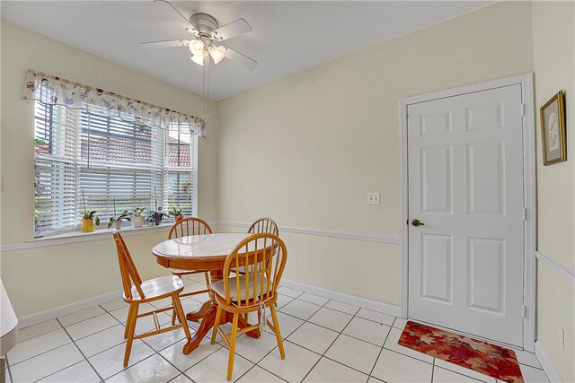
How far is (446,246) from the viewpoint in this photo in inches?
84.2

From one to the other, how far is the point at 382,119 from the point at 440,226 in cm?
114

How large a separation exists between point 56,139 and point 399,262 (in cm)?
359

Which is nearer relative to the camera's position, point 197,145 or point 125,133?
point 125,133

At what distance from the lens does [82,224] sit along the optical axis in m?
2.58

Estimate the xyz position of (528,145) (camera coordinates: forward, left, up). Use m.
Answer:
(1.82, -1.80, 0.34)

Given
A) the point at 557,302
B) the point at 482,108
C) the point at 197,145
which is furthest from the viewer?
the point at 197,145

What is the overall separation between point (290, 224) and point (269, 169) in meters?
0.80

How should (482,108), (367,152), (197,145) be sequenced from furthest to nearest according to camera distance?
(197,145), (367,152), (482,108)

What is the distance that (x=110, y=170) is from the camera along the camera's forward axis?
285 cm

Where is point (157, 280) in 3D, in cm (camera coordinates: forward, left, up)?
(207, 110, -75)

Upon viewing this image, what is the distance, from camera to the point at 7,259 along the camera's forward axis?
210 centimetres

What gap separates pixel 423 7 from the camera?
198 centimetres

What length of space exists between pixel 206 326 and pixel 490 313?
2.28 metres

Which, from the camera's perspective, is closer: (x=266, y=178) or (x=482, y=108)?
(x=482, y=108)

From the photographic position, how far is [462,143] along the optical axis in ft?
6.77

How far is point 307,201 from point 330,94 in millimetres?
1252

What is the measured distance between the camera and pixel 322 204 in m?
2.83

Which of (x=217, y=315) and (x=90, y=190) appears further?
(x=90, y=190)

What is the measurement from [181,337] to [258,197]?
1852mm

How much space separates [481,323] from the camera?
199 cm

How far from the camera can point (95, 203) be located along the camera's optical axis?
107 inches

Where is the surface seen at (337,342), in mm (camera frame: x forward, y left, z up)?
(1961, -401, -1213)
